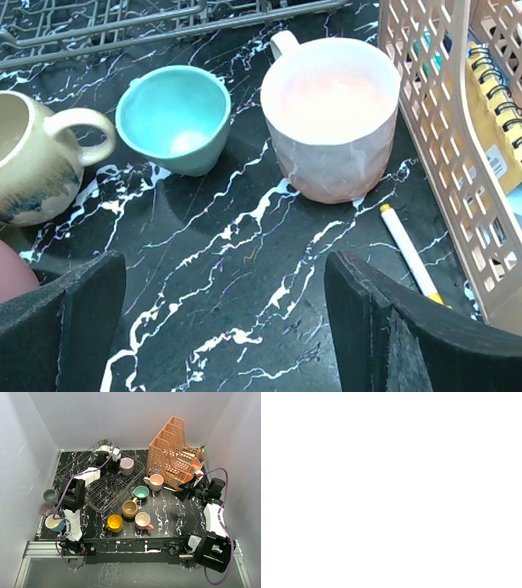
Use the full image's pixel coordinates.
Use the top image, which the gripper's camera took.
Relative to the end effector, the pen @ (407, 253) falls on the right.
